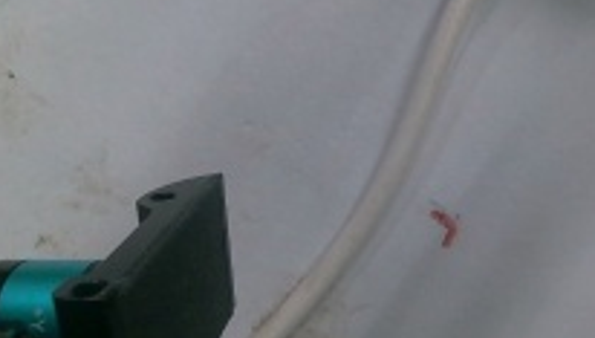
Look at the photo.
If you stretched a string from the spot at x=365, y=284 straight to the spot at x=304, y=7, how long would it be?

8 cm

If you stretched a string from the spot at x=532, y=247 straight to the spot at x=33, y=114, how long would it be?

16 cm

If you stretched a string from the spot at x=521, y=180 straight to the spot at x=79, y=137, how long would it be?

13 cm

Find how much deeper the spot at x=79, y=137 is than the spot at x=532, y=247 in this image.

3 cm

